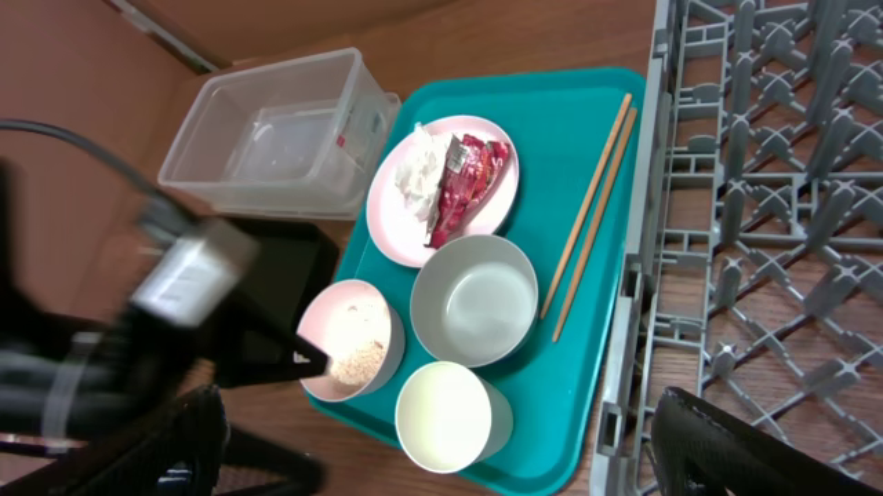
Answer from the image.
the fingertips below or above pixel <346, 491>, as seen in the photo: above
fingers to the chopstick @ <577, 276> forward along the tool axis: 27.8 centimeters
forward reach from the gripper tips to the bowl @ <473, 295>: 30.4 centimeters
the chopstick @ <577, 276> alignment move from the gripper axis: 12.1 centimeters to the right / 11.7 centimeters down
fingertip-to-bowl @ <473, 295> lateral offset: 3.3 centimeters to the right
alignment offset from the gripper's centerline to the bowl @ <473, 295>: 3.3 centimeters to the right / 15.3 centimeters down
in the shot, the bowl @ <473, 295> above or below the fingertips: above
